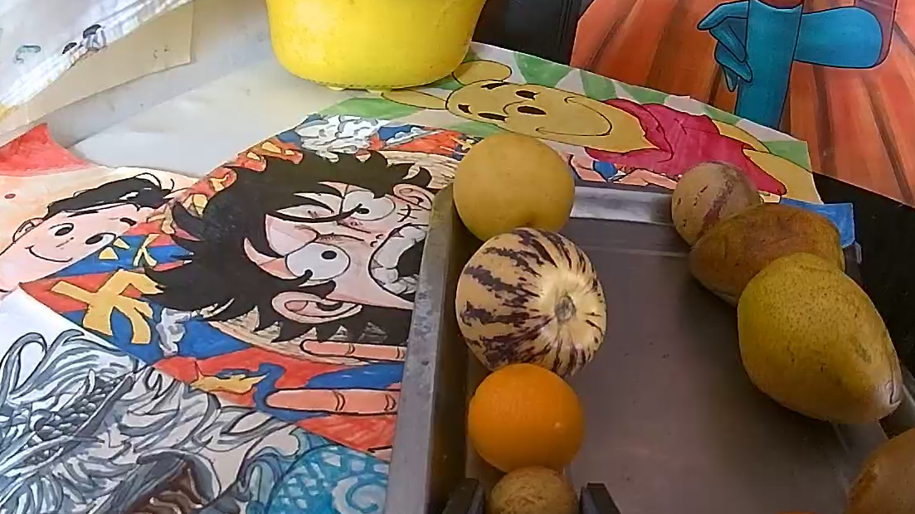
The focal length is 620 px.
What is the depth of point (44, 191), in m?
0.27
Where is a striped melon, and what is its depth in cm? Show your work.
Location: (530, 303)
Endpoints: (456, 294), (604, 306)
Apparent size = sqrt((604 - 456)^2 + (306 - 294)^2) = 148 px
Actual size ≈ 4.9 cm
Depth = focal length * actual size / apparent size = 620 * 4.9 / 148 = 20.5 cm
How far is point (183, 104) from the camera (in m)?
0.40
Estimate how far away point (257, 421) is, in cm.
17.9
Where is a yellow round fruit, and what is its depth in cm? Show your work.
Location: (512, 183)
Endpoints: (452, 192), (572, 175)
Apparent size = sqrt((572 - 452)^2 + (192 - 175)^2) = 121 px
Actual size ≈ 5.5 cm
Depth = focal length * actual size / apparent size = 620 * 5.5 / 121 = 28.2 cm
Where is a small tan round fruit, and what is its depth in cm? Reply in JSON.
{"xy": [710, 194], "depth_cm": 28.8}
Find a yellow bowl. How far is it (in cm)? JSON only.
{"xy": [364, 33], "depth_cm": 39.5}
